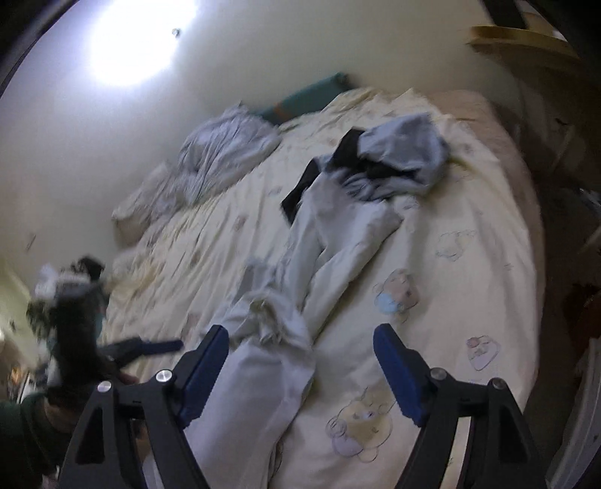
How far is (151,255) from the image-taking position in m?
0.959

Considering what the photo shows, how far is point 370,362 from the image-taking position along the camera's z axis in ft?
0.592

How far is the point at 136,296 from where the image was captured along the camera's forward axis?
65.3 cm

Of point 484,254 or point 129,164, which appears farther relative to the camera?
point 129,164

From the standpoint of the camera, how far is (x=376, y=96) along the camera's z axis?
0.748 meters

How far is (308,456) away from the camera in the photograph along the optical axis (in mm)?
141

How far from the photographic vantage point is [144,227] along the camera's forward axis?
135.3 cm

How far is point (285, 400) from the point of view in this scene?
0.613 feet

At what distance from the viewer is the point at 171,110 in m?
1.381

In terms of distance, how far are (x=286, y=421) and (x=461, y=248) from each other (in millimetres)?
249

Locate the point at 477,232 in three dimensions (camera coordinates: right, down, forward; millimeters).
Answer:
(204, -35, 208)

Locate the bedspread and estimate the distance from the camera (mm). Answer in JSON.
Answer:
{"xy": [470, 263], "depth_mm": 193}

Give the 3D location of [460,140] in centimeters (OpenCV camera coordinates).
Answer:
(28.5, -21.9, 29.9)

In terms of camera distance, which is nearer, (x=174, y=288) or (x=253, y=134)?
(x=174, y=288)

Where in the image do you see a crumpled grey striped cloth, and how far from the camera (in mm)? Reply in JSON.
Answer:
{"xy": [225, 154], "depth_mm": 1017}

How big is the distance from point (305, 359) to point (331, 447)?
89 mm

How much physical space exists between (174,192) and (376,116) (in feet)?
4.088

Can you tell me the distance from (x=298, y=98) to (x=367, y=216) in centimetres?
116.8

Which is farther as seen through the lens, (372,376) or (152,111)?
(152,111)
